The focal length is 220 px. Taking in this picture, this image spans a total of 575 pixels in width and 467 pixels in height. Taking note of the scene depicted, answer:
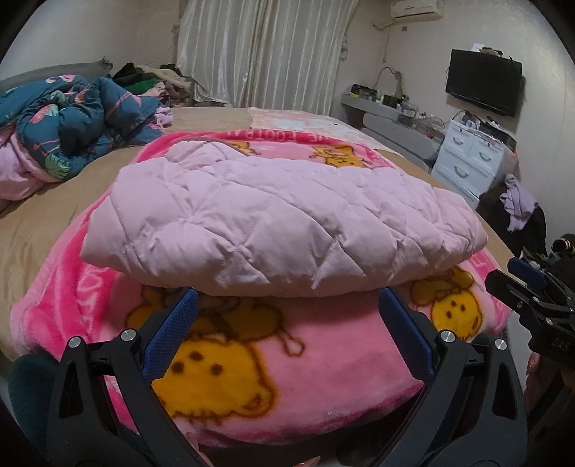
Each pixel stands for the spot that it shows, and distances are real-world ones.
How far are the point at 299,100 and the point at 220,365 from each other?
309.7 centimetres

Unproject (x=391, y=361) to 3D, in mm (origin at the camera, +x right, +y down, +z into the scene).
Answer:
(124, 158, 207)

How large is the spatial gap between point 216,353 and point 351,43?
3508mm

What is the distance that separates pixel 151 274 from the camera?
0.547 ft

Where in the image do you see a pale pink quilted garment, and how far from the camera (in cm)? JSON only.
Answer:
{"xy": [273, 218], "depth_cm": 21.0}

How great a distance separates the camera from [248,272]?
19.3 centimetres

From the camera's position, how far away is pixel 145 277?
16.9cm

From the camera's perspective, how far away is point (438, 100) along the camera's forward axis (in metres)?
1.547

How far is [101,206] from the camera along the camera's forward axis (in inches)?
6.43

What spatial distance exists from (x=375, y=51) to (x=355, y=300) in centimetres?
354.4

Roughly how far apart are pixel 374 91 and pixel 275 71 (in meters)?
1.396

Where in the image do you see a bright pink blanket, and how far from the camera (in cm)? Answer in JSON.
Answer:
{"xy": [273, 363], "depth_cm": 19.7}

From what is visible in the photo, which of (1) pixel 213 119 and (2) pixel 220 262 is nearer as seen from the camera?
(2) pixel 220 262

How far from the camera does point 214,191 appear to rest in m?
0.241

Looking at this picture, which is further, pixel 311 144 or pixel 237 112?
pixel 237 112

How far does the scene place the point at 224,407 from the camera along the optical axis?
15.5cm

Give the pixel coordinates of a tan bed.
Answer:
[54,215]

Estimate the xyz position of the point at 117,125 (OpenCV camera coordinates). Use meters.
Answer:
(-0.690, -0.420, 0.630)

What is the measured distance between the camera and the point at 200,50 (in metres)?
1.922

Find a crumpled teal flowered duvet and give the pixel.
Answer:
[71, 121]

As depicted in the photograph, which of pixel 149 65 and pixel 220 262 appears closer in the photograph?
pixel 220 262
